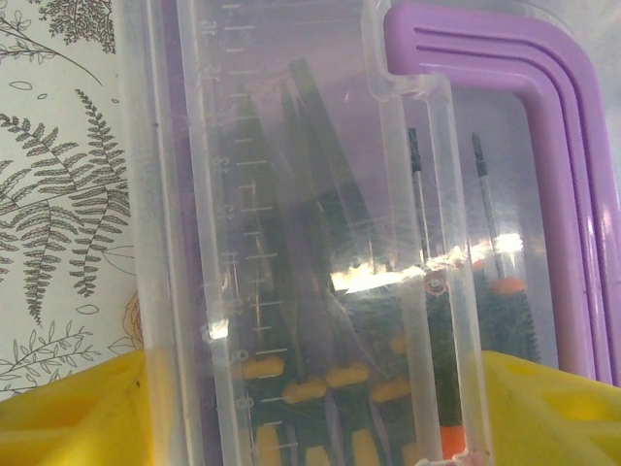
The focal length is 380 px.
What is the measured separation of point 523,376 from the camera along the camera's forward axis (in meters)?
0.074

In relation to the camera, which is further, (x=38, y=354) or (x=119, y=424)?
(x=38, y=354)

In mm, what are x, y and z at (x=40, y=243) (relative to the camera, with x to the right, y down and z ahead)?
(-127, 4, 173)

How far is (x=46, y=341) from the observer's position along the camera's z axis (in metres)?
0.172

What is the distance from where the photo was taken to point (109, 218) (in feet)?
0.602

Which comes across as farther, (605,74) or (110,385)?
(605,74)

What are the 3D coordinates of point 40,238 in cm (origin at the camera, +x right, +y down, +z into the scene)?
(-12.7, 0.2, 17.3)

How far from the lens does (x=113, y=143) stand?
18.6 centimetres

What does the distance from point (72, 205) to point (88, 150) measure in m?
0.028

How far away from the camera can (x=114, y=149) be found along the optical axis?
18.6 centimetres

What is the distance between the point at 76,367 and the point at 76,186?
0.085m

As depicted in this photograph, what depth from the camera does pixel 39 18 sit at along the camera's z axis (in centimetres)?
17.9

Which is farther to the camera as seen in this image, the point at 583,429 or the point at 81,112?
the point at 81,112

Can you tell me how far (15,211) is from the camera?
0.171 meters

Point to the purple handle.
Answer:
[553,146]

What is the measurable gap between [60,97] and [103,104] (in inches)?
0.72

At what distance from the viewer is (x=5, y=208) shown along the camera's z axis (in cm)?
17.0
